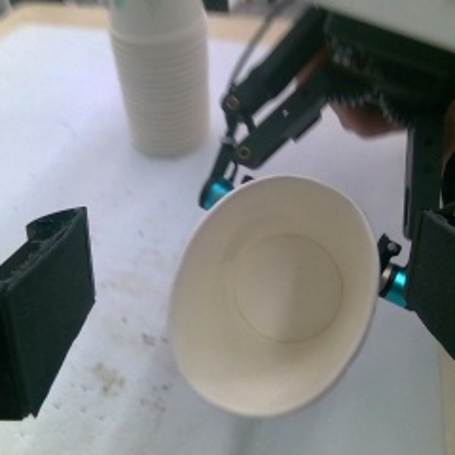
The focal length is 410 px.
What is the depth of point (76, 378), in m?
0.231
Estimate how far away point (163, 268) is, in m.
0.278
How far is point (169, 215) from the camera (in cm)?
31.0
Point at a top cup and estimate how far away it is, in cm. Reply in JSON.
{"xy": [146, 19], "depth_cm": 27.0}
